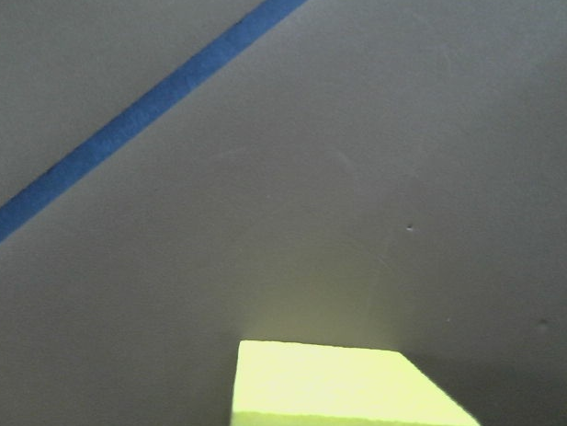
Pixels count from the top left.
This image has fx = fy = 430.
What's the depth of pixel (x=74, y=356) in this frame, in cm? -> 15.2 cm
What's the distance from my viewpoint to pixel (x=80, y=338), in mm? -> 153 mm
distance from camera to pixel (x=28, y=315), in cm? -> 15.2 cm
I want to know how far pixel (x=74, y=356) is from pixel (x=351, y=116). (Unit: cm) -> 13.4 cm
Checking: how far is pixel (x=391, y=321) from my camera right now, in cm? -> 16.1 cm
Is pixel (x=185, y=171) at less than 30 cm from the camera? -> Yep
